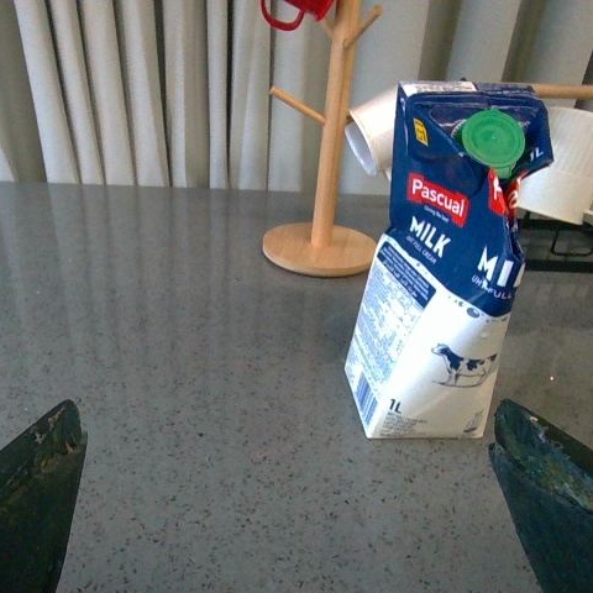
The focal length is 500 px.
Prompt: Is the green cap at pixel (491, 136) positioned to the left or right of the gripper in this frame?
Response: right

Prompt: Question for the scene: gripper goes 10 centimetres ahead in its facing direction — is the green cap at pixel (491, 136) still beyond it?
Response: yes

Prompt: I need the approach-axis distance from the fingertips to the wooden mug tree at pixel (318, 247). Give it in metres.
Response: approx. 0.415 metres

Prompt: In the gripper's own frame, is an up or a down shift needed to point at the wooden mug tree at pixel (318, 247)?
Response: down

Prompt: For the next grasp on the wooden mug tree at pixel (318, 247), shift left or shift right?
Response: right

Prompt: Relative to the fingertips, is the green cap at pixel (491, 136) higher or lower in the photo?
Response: higher

